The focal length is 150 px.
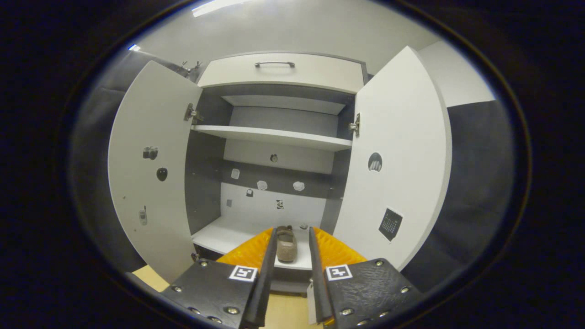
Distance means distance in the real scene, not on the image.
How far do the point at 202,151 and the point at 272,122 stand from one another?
0.330 meters

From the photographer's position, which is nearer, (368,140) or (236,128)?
(368,140)

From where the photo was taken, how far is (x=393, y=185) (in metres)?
0.156

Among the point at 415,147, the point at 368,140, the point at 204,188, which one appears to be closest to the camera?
the point at 415,147

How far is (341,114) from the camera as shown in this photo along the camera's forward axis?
0.512 metres

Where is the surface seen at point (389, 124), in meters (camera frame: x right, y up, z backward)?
(0.143, 0.074, -0.176)

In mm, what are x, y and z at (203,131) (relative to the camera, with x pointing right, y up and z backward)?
(-312, 143, -420)

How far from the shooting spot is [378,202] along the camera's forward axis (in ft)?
0.602

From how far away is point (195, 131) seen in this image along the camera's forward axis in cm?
39.2

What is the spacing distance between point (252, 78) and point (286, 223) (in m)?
0.672

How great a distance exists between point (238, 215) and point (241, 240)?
192 millimetres

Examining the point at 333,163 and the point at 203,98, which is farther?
the point at 333,163

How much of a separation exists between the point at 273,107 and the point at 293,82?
0.294 metres

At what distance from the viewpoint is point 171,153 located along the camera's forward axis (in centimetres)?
29.2

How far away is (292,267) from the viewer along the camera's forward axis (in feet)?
1.184

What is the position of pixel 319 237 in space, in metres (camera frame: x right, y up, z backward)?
(0.024, -0.072, -0.119)

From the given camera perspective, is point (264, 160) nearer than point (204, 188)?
No

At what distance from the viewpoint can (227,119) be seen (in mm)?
595

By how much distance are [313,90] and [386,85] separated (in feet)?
0.724

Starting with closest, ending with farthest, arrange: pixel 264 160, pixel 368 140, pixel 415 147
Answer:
pixel 415 147
pixel 368 140
pixel 264 160

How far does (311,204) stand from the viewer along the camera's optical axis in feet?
2.096

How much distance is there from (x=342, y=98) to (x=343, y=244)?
16.23 inches

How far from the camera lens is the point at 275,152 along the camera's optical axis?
0.638 m
